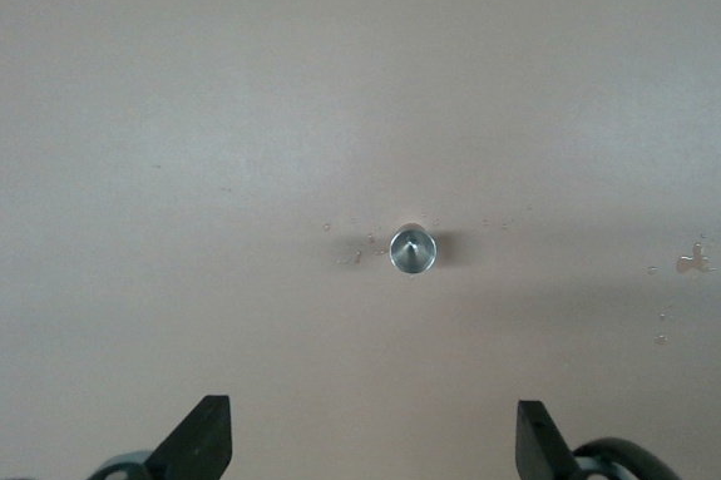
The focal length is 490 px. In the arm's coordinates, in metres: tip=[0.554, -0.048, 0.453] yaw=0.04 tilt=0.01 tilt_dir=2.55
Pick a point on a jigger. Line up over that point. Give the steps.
Jigger: at (410, 250)
Where the gripper would land: (401, 261)
Error right in the image ≈ 0.012 m
Error up in the image ≈ 0.025 m
Image right, in the arm's axes = (cos(yaw), sin(yaw)) = (cos(0.04), sin(0.04)) = (0.999, 0.040)
Image up, in the arm's axes = (-sin(yaw), cos(yaw)) = (-0.040, 0.999)
Move = error right · image right + error up · image up = 0.012 · (0.999, 0.040) + 0.025 · (-0.040, 0.999) = (0.011, 0.025) m
Target = tip + move = (0.554, -0.048) + (0.011, 0.025) = (0.565, -0.023) m
Length of the move = √(0.011² + 0.025²) = 0.027 m
Lined up already (within 0.02 m)? 0.027 ≥ 0.02, so no
